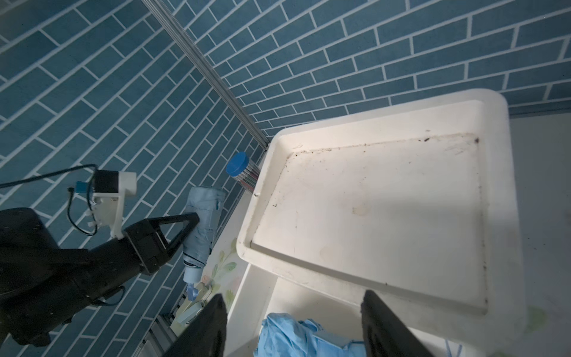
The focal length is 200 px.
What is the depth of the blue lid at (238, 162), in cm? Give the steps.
Physical span ≈ 6.7 cm
Edge pixels: (228, 174), (246, 154)
Span in the image = sqrt((246 - 228)^2 + (174 - 154)^2) = 27 px
Distance = focal length * physical span / span in the image = 200 * 6.7 / 27 = 49.6 cm
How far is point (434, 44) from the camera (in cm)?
41.0
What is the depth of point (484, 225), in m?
0.158
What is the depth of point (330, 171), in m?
0.280
